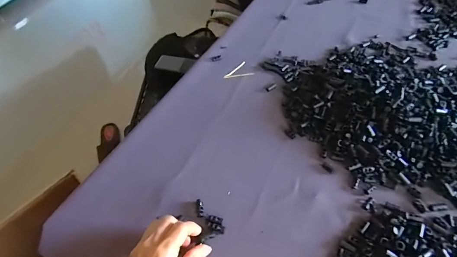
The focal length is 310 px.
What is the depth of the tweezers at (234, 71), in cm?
58.2
